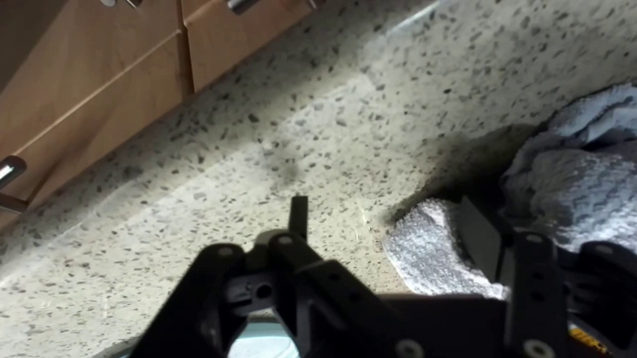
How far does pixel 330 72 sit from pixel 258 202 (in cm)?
7.1

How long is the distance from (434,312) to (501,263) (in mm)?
55

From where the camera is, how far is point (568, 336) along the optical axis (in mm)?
73

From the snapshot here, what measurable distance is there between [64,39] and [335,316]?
1.442 ft

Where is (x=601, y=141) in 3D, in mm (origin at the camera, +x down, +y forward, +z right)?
(-18, 175, 134)

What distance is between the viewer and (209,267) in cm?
10.5

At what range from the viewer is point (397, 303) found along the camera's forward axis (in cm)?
9.4

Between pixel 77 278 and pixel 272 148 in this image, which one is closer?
pixel 272 148

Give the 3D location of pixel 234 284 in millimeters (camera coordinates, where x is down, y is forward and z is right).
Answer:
(30, 106, -25)

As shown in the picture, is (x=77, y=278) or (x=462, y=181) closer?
(x=77, y=278)

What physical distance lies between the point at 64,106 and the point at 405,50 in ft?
0.957

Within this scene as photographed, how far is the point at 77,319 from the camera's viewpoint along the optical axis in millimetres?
205

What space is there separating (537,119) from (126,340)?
0.918 ft

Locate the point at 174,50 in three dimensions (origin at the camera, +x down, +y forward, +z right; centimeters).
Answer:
(-8.9, 25.4, -10.2)

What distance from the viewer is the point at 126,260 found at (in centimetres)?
17.6

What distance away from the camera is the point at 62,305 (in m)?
0.191

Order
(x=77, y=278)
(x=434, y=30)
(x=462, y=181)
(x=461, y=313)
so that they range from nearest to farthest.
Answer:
(x=461, y=313) < (x=434, y=30) < (x=77, y=278) < (x=462, y=181)

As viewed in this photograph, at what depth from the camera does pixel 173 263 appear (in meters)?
0.188

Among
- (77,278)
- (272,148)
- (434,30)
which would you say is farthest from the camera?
(77,278)

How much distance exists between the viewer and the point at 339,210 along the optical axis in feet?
0.635

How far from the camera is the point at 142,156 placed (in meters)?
0.143

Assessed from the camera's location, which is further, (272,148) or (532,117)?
(532,117)

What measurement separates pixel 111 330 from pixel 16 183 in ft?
0.451
